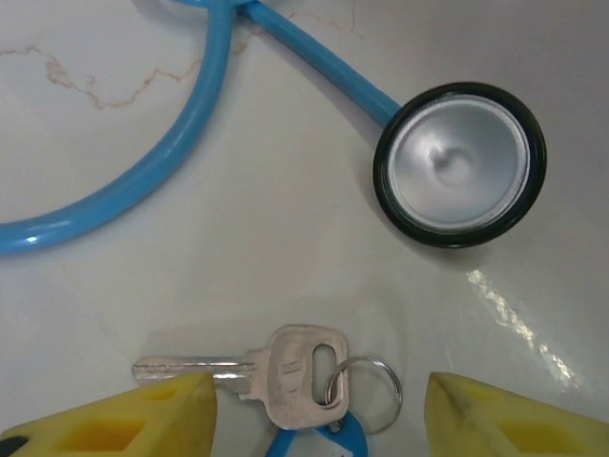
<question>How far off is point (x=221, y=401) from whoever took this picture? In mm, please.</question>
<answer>About 103 mm.</answer>
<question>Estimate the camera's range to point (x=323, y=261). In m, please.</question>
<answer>About 0.120 m.</answer>
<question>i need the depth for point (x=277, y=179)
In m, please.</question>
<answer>Point (x=277, y=179) sits about 0.133 m away.</answer>
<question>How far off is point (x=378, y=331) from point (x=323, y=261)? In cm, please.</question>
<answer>roughly 2.4 cm</answer>
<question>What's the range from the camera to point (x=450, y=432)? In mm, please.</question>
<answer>Somewhere near 75 mm.</answer>
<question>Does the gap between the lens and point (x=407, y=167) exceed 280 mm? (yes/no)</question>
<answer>no</answer>
